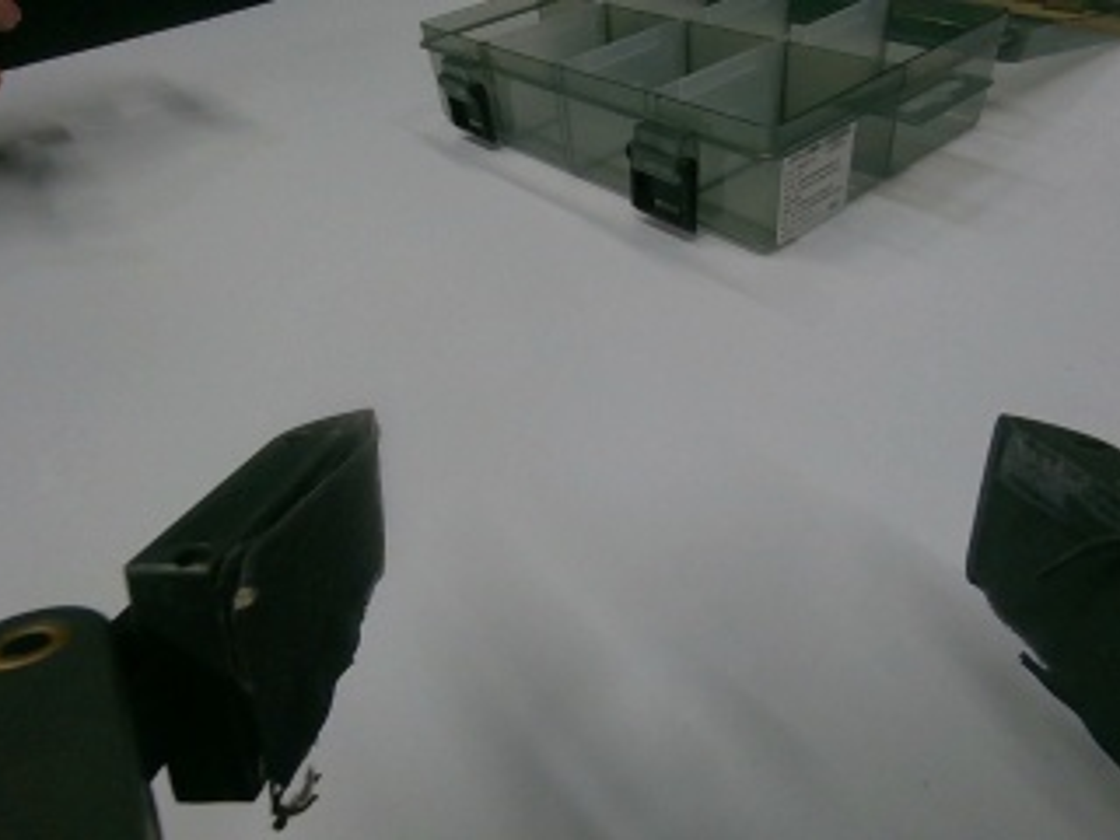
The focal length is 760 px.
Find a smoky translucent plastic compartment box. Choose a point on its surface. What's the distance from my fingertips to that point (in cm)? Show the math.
Where the fingertips would meet: at (660, 463), depth ≈ 11.2 cm
Smoky translucent plastic compartment box: at (754, 75), depth ≈ 26.1 cm
Ahead = object depth - fingertip depth = 26.1 - 11.2 = 14.9 cm
Right of the fingertips ≈ 4.4 cm
Down from the fingertips ≈ -12.5 cm
Distance = √(ahead² + right² + down²) = √(14.9² + 4.4² + (-12.5)²) = 19.9 cm
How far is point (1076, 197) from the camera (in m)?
0.24
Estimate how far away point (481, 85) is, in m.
0.30
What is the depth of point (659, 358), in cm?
20.6
